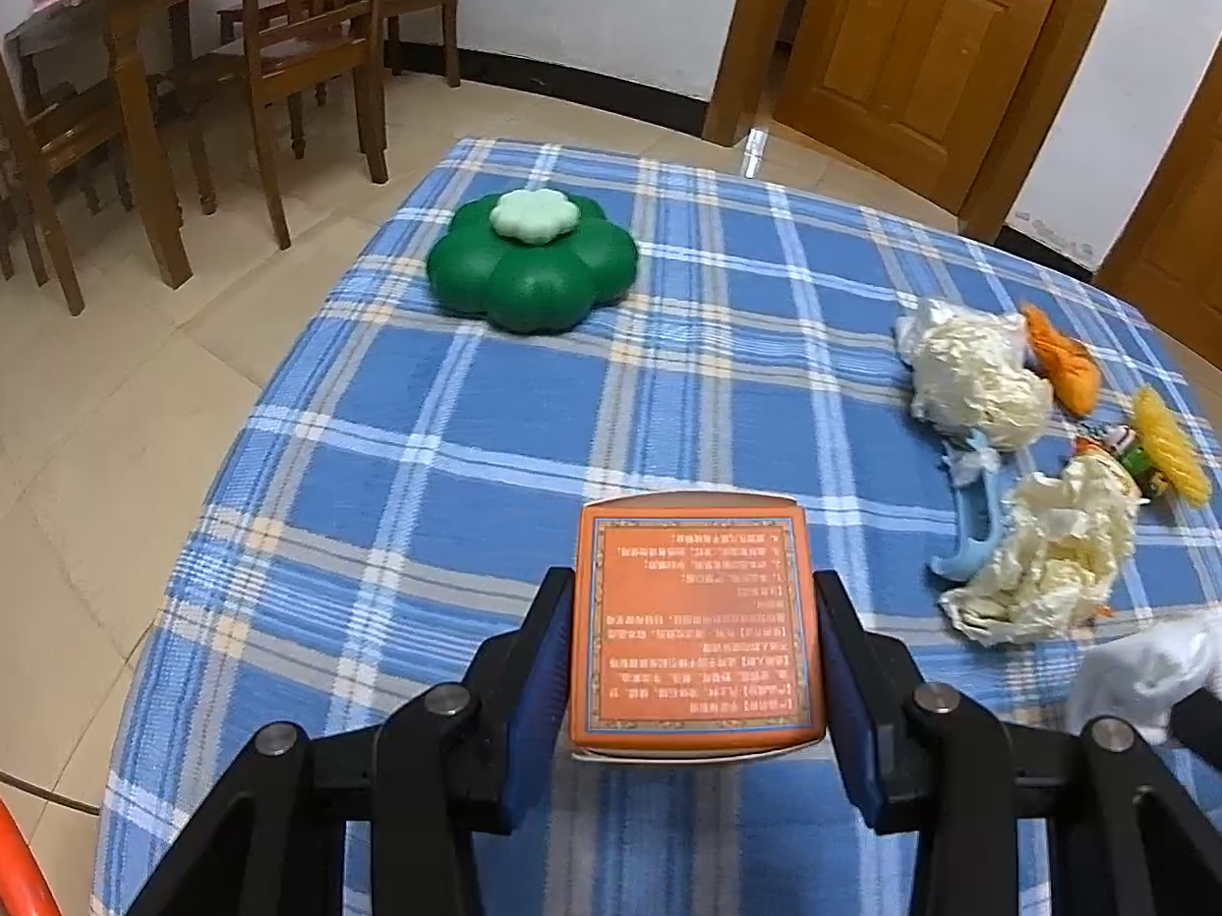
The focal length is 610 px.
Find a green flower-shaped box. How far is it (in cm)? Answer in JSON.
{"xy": [524, 286], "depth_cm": 23.1}
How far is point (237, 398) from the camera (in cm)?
81.5
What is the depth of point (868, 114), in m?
1.834
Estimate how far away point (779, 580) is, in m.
0.105
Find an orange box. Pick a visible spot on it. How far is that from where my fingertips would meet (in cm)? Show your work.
Where the fingertips would meet: at (699, 586), depth ~ 13.1 cm
Orange box: at (694, 637), depth ~ 9.8 cm
Forward = object depth - fingertip depth = 9.8 - 13.1 = -3.3 cm
Right of the fingertips ~ -0.1 cm
Down from the fingertips ~ 0.0 cm
Distance = sqrt(forward**2 + right**2 + down**2) = sqrt((-3.3)**2 + (-0.1)**2 + 0.0**2) = 3.3 cm
